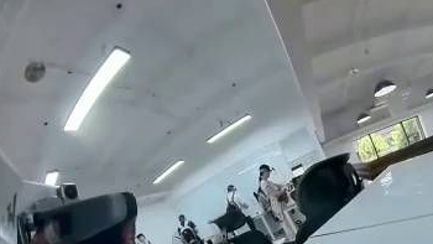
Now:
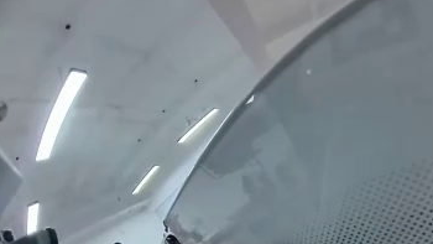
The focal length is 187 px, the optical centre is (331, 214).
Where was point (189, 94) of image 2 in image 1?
[226, 97]
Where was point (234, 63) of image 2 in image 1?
[273, 74]
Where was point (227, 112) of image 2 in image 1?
[260, 120]
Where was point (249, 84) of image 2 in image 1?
[284, 97]
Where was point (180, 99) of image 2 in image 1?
[215, 100]
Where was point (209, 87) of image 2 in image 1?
[246, 93]
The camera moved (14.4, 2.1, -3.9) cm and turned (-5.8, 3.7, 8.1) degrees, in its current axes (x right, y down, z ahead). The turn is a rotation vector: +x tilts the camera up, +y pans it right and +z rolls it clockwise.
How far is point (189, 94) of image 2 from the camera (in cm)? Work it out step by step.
In image 1: (226, 97)
Lens distortion: too large to triangulate
Estimated depth ≈ 328.3 cm
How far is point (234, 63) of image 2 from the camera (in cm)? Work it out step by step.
In image 1: (273, 74)
Lens distortion: too large to triangulate
Estimated depth ≈ 326.3 cm
